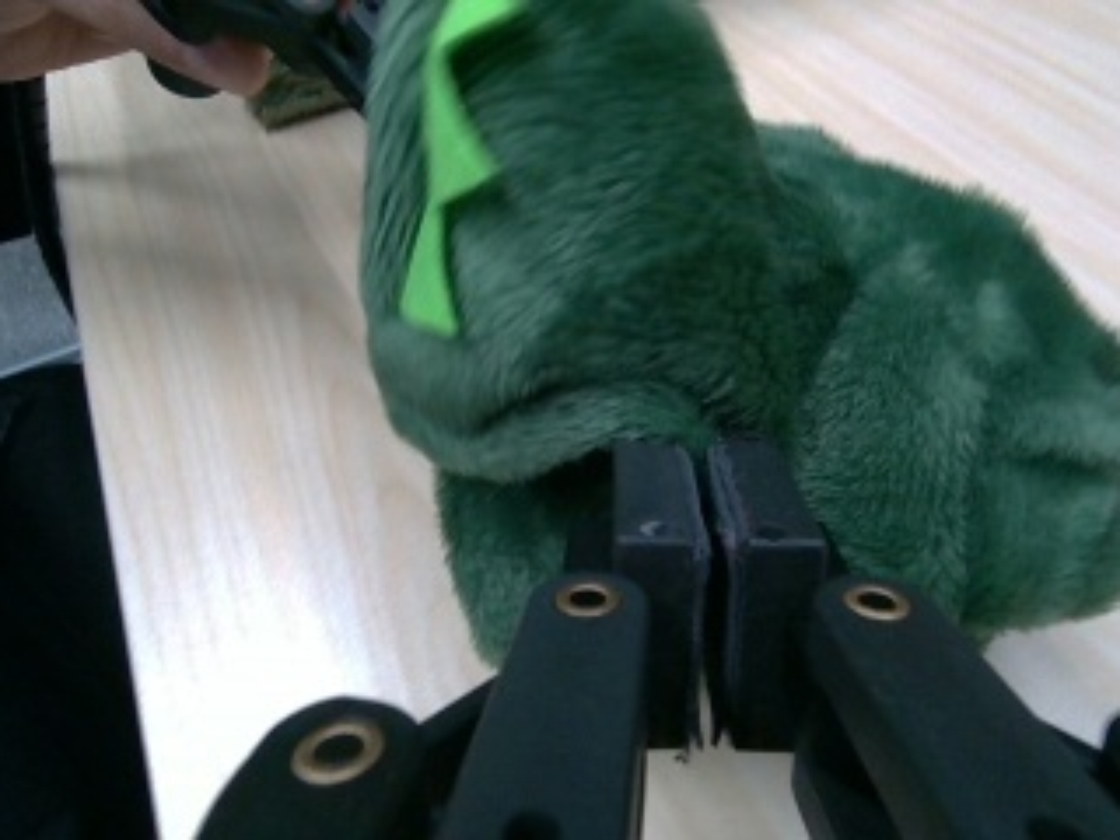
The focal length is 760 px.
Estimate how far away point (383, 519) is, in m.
0.196
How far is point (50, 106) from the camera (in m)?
0.350
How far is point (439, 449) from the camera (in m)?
0.100
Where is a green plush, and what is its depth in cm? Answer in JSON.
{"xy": [719, 281], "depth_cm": 9.2}
